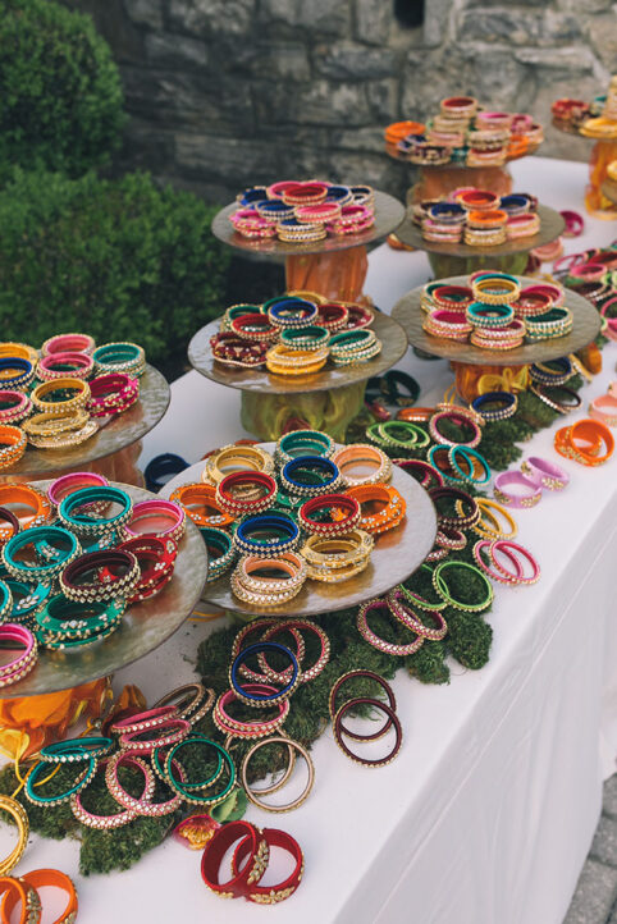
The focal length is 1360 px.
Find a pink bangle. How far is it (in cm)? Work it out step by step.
Position in the image: (120, 814)
Endpoints: (82, 823), (150, 769)
Span in the image = sqrt((150 - 82)^2 + (823 - 769)^2) = 87 px
Real span ≈ 7.5 cm
Depth = focal length * real span / span in the image = 1360 * 7.5 / 87 = 117.2 cm
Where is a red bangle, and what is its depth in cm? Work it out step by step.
Position in the image: (246, 870)
Endpoints: (222, 896), (248, 823)
Span in the image = sqrt((248 - 222)^2 + (896 - 823)^2) = 77 px
Real span ≈ 6.6 cm
Depth = focal length * real span / span in the image = 1360 * 6.6 / 77 = 116.6 cm
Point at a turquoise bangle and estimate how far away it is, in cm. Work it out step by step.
Position in the image: (74, 620)
Endpoints: (37, 622), (123, 612)
Span in the image = sqrt((123 - 37)^2 + (622 - 612)^2) = 87 px
Real span ≈ 7.5 cm
Depth = focal length * real span / span in the image = 1360 * 7.5 / 87 = 117.2 cm
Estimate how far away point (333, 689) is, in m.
1.301
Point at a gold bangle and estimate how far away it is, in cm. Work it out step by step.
Position in the image: (260, 792)
Endpoints: (270, 810), (286, 735)
Span in the image = sqrt((286 - 270)^2 + (810 - 735)^2) = 77 px
Real span ≈ 7.1 cm
Depth = focal length * real span / span in the image = 1360 * 7.1 / 77 = 125.4 cm
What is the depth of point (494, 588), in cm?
146.1
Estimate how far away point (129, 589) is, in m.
1.199
